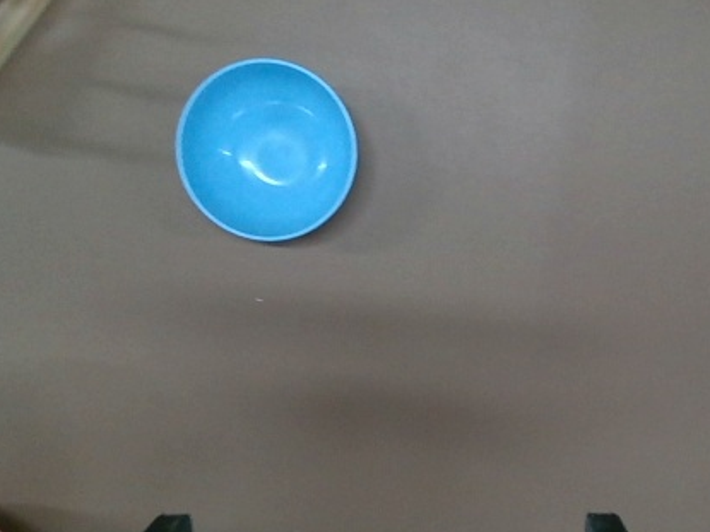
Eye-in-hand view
How wide is the blue bowl from the gripper's point of view?
a) 6.3 centimetres
b) 9.2 centimetres
c) 4.2 centimetres
d) 13.6 centimetres
Answer:
d)
